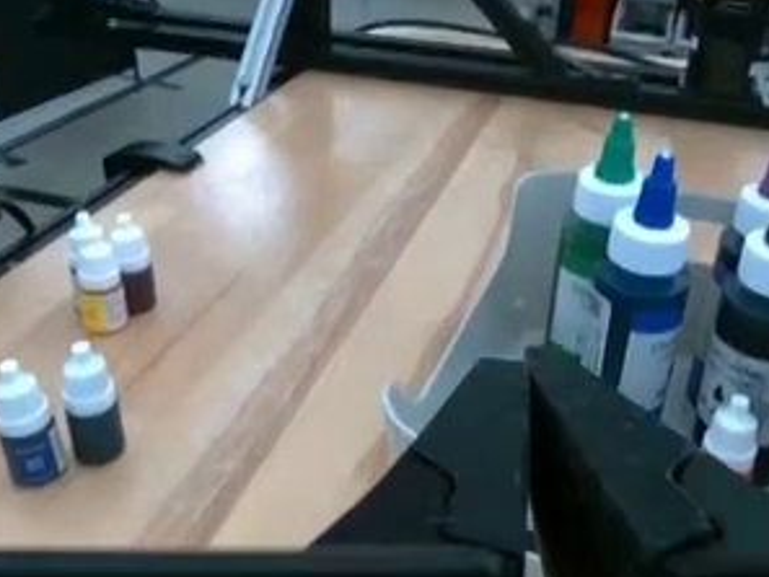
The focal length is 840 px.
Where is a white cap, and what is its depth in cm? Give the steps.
Position in the image: (89, 386)
Endpoints: (89, 345), (89, 415)
Size in pixels = 415 - 345 = 70 px
Physical size: about 2.5 cm
Distance = focal length * physical size / size in pixels = 840 * 2.5 / 70 = 30.0 cm
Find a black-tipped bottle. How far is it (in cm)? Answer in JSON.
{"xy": [767, 324], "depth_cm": 27.9}
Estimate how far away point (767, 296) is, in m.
0.278
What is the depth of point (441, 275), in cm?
44.9
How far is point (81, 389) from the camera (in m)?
0.298
